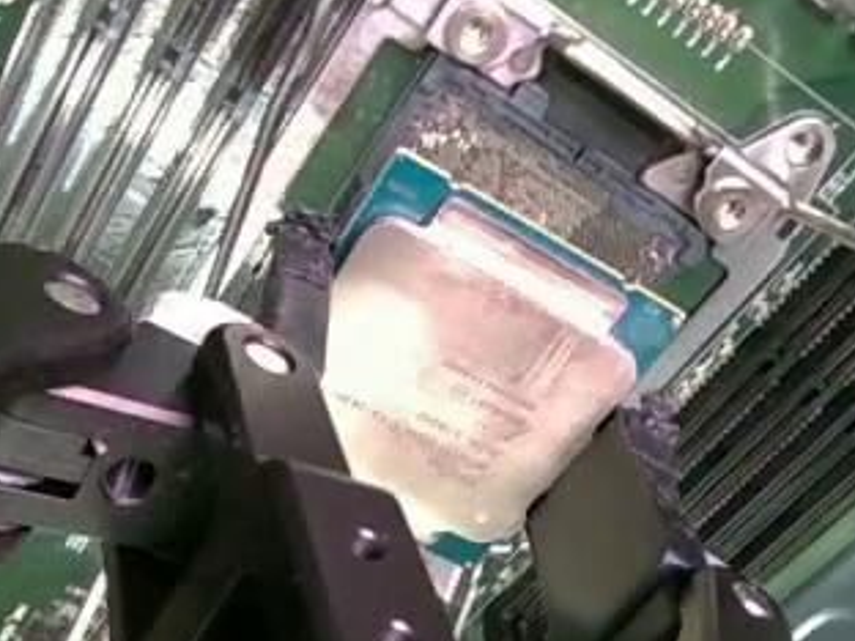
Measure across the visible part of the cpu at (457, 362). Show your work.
Real size ≈ 4.2 cm
Opposite edges: (332, 279), (581, 445)
Size in pixels = √((581 − 332)² + (445 − 279)²) = 299 px
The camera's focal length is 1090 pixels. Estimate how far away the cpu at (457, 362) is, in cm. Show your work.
Depth = focal length × real size ÷ size in pixels = 1090 × 4.2 ÷ 299 = 15.3 cm
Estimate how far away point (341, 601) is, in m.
0.077
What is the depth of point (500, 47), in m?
0.148
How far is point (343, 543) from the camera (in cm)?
8.3
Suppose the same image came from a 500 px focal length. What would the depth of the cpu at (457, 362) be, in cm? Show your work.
Depth = focal length × real size ÷ size in pixels = 500 × 4.2 ÷ 299 = 7.0 cm
